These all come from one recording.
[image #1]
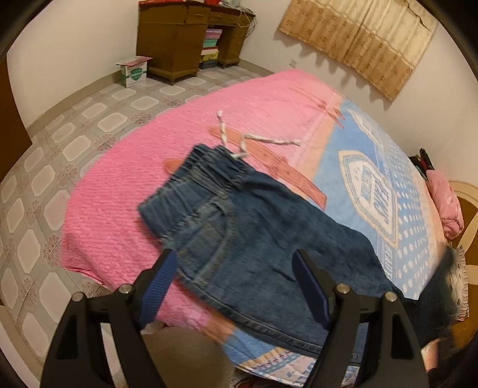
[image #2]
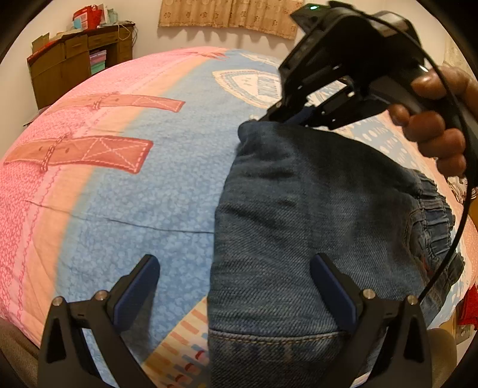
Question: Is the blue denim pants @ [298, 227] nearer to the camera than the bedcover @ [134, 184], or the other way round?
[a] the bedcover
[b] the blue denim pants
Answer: b

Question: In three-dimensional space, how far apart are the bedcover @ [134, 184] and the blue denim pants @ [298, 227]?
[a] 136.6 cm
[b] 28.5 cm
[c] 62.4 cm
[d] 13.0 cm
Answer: d

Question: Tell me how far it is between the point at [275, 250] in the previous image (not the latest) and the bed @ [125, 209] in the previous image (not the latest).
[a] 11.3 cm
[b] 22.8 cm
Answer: b

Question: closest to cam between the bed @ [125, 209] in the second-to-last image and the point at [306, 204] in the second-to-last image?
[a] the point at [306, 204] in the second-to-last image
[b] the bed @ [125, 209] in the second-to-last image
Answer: b

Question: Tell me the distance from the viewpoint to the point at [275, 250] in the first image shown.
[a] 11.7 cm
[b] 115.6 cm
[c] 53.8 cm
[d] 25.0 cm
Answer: d

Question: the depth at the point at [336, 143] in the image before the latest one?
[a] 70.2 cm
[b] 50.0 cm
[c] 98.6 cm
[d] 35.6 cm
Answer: b

